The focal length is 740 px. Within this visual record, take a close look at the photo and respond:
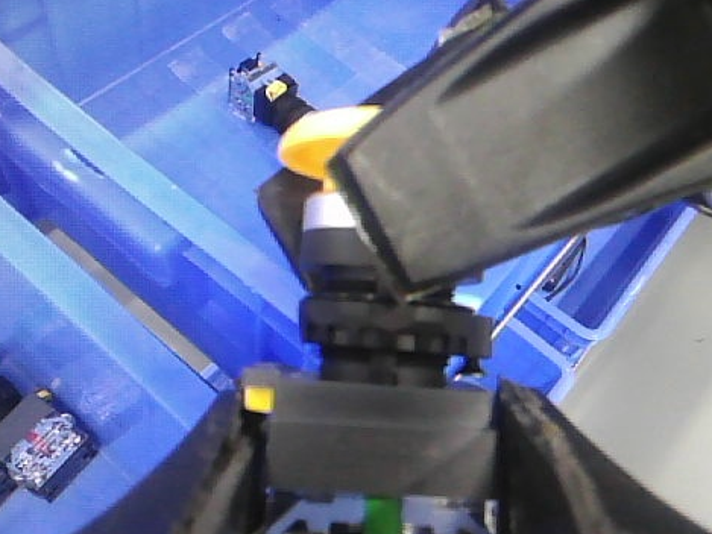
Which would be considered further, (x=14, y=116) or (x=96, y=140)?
(x=14, y=116)

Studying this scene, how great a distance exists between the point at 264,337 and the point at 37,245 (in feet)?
0.31

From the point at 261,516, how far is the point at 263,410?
0.054 ft

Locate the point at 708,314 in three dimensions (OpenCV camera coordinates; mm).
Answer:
(725, 98, 1522)

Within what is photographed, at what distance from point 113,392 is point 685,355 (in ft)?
4.59

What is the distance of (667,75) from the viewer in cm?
10.1

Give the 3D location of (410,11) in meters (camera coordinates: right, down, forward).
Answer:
(0.045, -0.210, 0.613)

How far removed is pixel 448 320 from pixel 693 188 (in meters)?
0.04

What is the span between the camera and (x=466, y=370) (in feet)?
0.45

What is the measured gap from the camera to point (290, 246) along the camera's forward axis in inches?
6.10

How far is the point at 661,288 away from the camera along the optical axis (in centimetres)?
155.9

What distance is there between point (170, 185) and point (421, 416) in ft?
0.68

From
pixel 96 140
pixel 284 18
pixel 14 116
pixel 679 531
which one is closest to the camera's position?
pixel 679 531

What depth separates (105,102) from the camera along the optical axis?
51.4cm

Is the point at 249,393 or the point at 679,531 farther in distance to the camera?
the point at 249,393

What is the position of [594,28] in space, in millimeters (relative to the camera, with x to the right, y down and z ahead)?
(31, -31, 98)

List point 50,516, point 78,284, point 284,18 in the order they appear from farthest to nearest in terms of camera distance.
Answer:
point 284,18, point 50,516, point 78,284

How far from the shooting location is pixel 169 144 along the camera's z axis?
508 millimetres

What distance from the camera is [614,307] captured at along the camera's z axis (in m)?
1.00

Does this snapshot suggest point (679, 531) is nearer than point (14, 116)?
Yes

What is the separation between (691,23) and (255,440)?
87 mm

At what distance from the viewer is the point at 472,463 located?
104mm

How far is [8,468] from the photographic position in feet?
1.16
